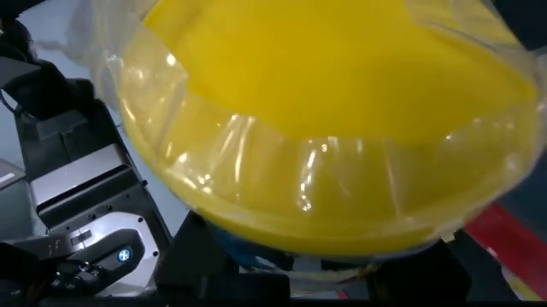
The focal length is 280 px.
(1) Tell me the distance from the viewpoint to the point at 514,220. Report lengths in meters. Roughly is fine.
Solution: roughly 0.24 meters
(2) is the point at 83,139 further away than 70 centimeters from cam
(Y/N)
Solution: N
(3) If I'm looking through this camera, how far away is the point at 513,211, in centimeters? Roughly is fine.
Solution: roughly 24 centimeters
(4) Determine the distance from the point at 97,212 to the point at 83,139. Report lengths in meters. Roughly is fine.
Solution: roughly 0.14 meters
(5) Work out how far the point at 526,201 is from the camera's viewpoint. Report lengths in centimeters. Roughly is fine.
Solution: roughly 24 centimeters
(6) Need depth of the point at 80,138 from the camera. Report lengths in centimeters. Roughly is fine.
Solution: roughly 49 centimeters
